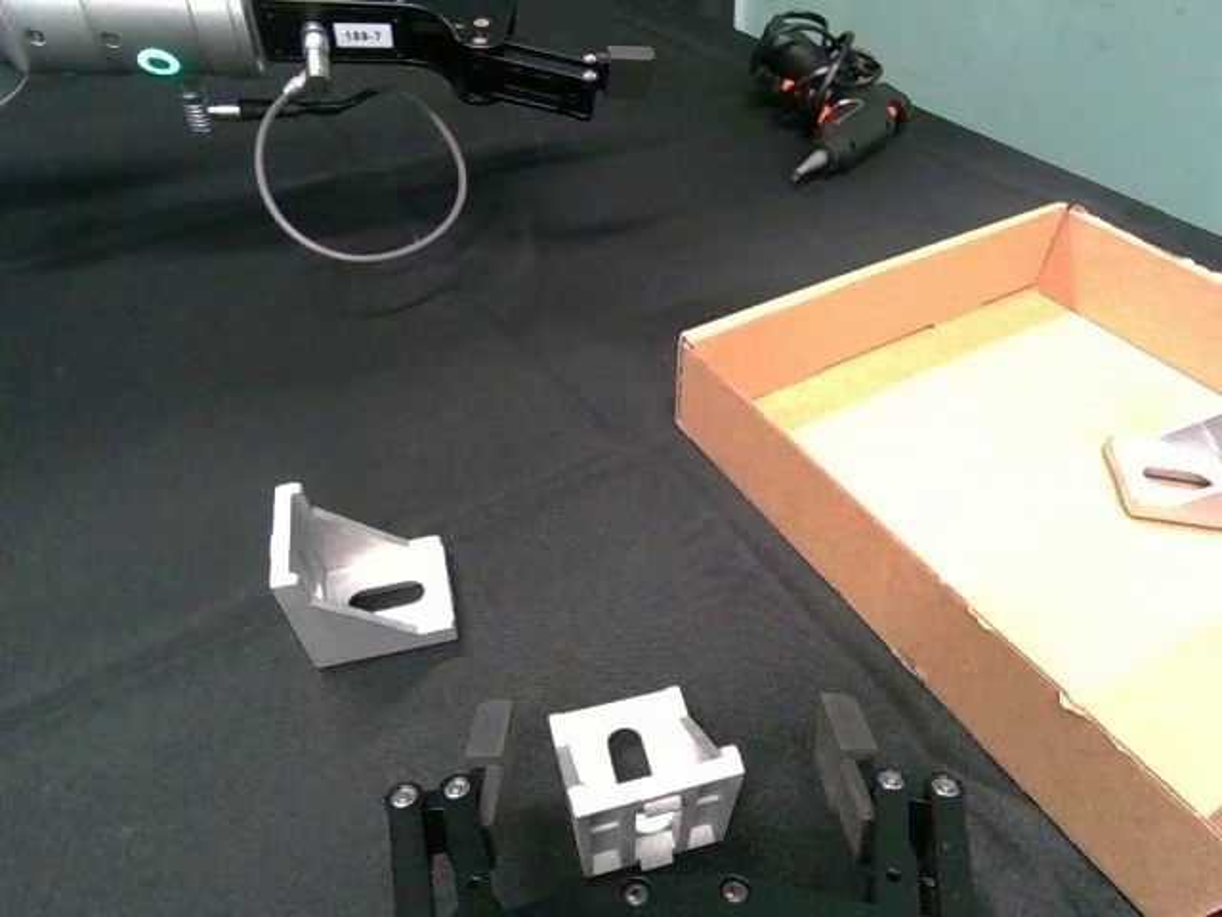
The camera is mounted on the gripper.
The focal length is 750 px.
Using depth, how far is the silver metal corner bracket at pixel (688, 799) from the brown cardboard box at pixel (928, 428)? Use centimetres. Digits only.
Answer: 18.4
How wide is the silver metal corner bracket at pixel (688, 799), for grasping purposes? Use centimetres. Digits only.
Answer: 3.5
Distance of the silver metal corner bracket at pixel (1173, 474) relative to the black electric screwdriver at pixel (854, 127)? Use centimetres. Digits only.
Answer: 27.1
